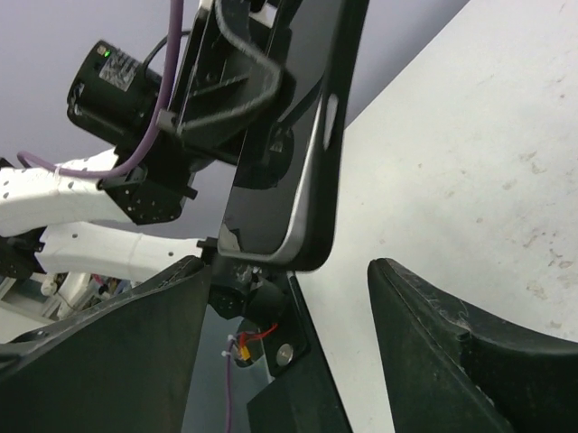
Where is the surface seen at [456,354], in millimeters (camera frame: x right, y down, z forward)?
(31, 26, 72)

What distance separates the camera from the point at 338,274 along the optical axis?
0.538 m

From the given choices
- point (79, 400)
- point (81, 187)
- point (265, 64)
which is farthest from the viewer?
point (81, 187)

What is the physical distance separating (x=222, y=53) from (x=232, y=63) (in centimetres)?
1.6

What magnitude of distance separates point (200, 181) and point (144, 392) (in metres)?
0.720

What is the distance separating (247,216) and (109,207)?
259mm

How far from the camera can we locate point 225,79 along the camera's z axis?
0.226 meters

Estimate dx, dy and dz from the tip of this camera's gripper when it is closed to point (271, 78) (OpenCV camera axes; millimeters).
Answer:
(-7, -79, 24)

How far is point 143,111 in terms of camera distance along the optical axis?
0.309m

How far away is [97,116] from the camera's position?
30.4 cm

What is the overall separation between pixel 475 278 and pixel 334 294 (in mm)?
188

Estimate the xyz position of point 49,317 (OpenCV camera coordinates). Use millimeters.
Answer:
(-1661, 705, 2721)

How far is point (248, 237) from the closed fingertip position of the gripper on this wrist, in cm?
2.2

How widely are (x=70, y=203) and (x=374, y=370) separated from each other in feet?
1.172

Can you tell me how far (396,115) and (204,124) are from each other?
0.498 m

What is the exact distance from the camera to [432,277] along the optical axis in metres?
0.426

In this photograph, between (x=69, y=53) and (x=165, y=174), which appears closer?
(x=165, y=174)

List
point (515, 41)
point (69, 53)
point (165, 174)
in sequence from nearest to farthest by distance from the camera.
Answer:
point (165, 174) → point (515, 41) → point (69, 53)

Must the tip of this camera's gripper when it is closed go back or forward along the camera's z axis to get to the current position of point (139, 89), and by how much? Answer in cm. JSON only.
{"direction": "forward", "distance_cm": 15.5}

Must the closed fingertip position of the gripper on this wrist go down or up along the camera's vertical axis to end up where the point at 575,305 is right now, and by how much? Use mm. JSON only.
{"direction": "down", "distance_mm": 55}

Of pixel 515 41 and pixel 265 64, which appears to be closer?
pixel 265 64

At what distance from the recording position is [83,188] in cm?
37.4

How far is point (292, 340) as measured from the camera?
1.714 ft

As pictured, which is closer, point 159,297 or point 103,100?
point 159,297

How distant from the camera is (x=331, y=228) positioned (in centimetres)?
14.0

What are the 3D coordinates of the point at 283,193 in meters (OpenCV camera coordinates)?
(-0.002, -0.009, 0.146)

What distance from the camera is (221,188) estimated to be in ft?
2.629
